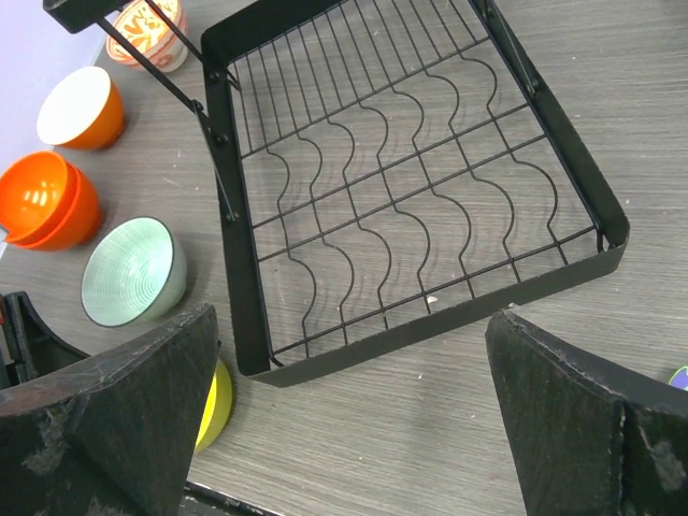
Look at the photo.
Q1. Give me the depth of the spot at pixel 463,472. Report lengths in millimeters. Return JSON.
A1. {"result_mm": 326}

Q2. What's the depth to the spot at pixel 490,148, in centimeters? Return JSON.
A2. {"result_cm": 39.1}

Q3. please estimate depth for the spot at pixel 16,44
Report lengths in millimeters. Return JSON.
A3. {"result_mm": 697}

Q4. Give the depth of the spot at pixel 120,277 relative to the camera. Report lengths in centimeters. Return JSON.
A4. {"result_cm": 47.7}

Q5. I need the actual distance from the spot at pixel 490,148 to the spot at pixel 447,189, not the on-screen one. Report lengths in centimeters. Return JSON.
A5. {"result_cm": 5.0}

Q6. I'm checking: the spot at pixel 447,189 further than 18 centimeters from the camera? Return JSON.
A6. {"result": true}

